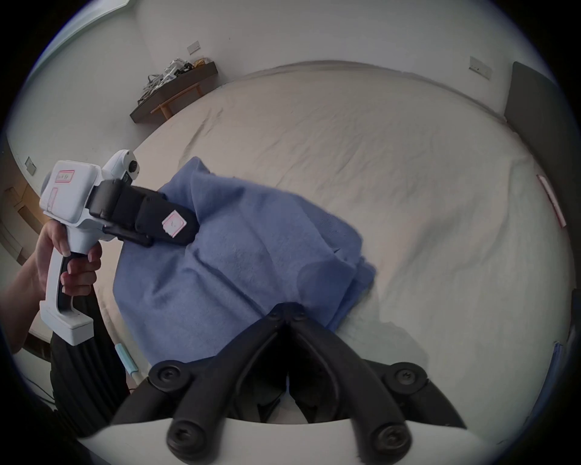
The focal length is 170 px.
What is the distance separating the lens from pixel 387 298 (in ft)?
0.385

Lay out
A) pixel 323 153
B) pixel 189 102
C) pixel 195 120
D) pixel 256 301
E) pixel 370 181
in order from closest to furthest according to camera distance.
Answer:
pixel 256 301 < pixel 370 181 < pixel 323 153 < pixel 195 120 < pixel 189 102

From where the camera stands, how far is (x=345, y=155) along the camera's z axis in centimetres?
20.5

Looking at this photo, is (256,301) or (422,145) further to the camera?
(422,145)

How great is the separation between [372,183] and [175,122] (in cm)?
88.9

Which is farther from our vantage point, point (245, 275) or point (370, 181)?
point (370, 181)

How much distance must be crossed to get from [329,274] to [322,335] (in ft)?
0.164

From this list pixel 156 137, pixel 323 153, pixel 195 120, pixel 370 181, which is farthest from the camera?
pixel 156 137

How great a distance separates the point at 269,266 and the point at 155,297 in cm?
12.3

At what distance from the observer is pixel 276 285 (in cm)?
12.5

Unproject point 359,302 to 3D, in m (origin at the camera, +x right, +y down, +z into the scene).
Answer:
(0.054, 0.055, 0.121)

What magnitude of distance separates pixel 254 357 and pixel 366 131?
0.309 m

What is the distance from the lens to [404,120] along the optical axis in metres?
0.238

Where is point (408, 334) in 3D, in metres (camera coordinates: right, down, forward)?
(0.093, 0.080, 0.099)

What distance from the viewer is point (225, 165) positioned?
0.245 m

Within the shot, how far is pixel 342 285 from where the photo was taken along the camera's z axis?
11.3 cm

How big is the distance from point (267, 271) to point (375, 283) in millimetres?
88

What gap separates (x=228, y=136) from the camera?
0.304 metres

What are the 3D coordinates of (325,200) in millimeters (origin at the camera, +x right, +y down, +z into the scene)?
(37, -34, 175)

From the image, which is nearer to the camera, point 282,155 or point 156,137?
point 282,155

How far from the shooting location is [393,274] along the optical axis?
0.410 ft

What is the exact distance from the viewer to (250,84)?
626 millimetres

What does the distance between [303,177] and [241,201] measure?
3.29 inches
